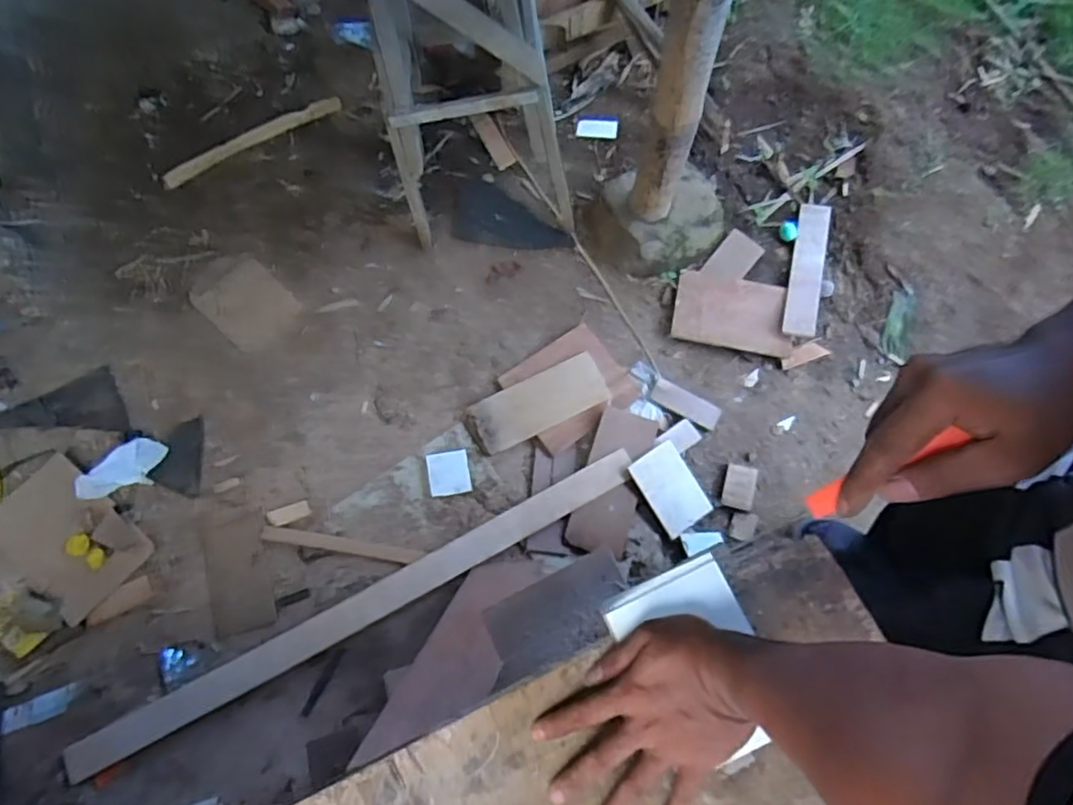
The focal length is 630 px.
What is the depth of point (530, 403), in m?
1.41
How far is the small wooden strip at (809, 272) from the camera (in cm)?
152.8
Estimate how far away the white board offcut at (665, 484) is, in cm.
135.1
